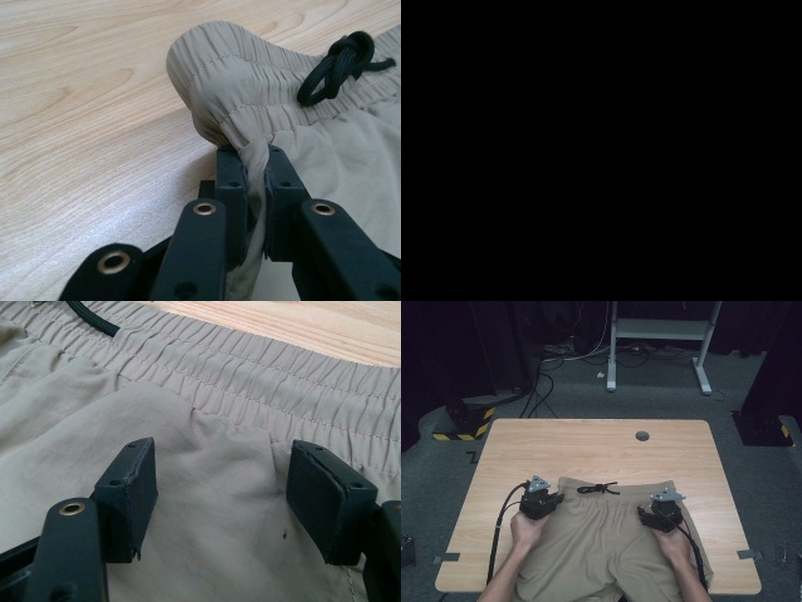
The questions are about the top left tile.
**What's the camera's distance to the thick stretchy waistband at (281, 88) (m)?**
Depth: 0.173 m.

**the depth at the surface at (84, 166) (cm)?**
About 15.1 cm.

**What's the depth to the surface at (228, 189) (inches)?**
Roughly 3.2 in from the viewpoint.

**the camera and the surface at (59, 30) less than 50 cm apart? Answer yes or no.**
Yes.

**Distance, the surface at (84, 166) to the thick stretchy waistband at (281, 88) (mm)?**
Straight line: 127 mm.

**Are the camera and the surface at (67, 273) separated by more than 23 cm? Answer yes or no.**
No.

